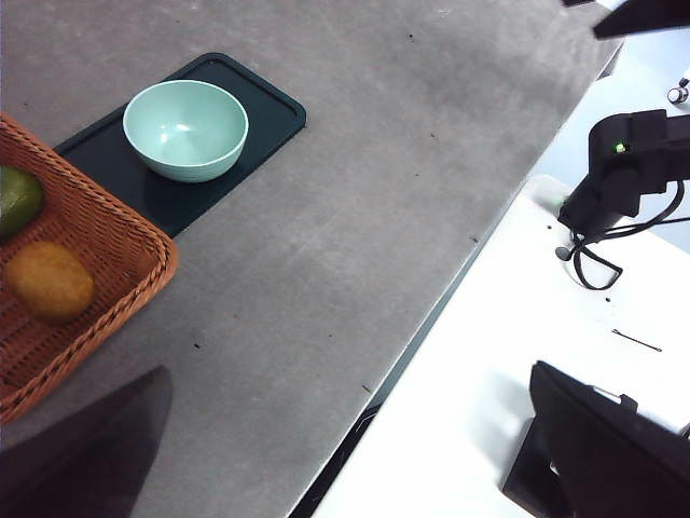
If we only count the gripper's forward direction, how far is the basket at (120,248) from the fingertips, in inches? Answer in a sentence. The along-axis distance from the fingertips to the basket at (120,248) works out to 12.4 in.
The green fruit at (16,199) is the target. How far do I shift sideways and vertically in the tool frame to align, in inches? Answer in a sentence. The sideways and vertical offset from the gripper's axis to the green fruit at (16,199) is 11.5 in left and 1.1 in down.
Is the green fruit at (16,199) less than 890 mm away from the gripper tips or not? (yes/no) Yes
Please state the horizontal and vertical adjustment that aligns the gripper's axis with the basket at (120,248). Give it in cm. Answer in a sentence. The alignment correction needed for the basket at (120,248) in the gripper's frame is 21.2 cm left and 7.5 cm down.
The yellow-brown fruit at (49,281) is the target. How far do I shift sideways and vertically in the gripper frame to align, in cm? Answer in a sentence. The sideways and vertical offset from the gripper's axis to the yellow-brown fruit at (49,281) is 24.4 cm left and 8.2 cm down.
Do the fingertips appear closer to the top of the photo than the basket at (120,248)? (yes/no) No.
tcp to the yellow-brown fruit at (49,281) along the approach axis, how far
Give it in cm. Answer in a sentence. Depth-wise, along the approach, the yellow-brown fruit at (49,281) lies in front of the fingers by 25.7 cm.
